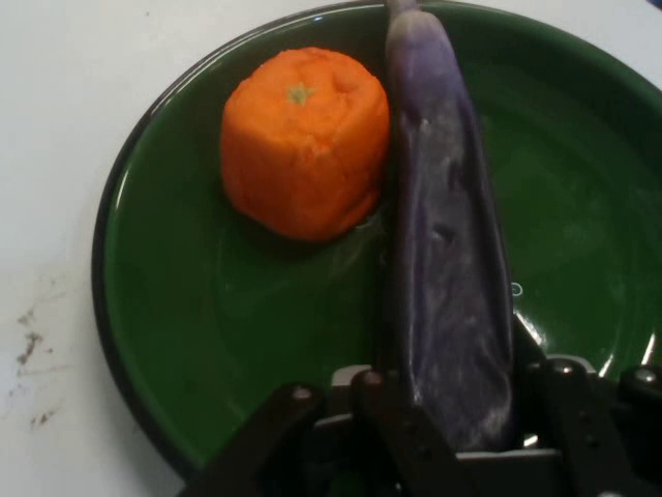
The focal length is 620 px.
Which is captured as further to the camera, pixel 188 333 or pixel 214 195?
pixel 214 195

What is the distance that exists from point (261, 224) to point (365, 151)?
0.169 ft

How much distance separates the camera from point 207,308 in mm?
227

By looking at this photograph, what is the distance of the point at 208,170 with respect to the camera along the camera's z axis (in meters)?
0.253

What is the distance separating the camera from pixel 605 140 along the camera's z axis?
26.5 centimetres

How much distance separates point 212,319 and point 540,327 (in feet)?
0.392

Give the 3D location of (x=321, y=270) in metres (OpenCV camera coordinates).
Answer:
(-0.004, 0.009, 0.240)

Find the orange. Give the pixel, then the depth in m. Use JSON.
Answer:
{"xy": [303, 139], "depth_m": 0.210}

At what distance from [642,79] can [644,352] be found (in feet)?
0.367

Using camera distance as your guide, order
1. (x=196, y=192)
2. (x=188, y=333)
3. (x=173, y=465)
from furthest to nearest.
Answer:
(x=196, y=192) → (x=188, y=333) → (x=173, y=465)

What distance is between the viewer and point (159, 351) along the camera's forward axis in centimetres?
20.9

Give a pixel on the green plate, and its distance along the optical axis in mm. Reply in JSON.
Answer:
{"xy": [207, 310], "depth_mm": 227}

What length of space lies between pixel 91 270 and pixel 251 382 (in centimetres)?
6.7

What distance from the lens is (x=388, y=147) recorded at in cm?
23.3

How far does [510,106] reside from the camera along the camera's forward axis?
27.7 cm

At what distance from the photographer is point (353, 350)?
0.223 m

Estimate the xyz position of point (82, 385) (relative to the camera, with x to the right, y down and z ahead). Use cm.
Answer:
(-8.5, 4.7, 21.5)

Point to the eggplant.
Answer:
(446,237)

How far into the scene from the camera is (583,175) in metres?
0.264

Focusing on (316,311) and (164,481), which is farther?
(316,311)
